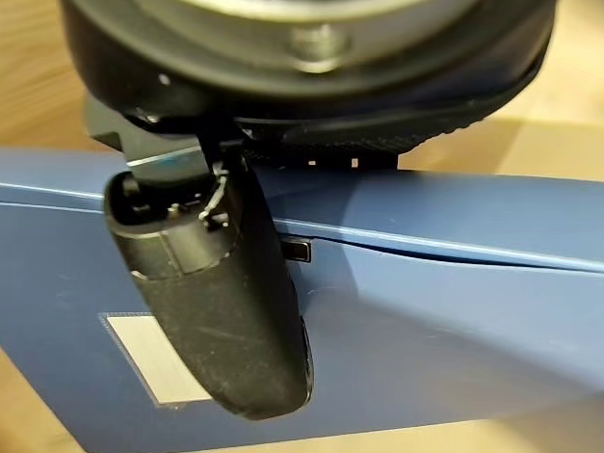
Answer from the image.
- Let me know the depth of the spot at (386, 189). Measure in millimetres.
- 99 millimetres
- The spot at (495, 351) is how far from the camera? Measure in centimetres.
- 10.4 centimetres
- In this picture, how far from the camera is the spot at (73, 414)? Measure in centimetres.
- 16.3 centimetres
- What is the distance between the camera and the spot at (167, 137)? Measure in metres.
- 0.060 metres
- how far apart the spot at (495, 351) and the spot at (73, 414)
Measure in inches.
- 8.7 inches
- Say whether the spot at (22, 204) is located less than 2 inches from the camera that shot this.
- no
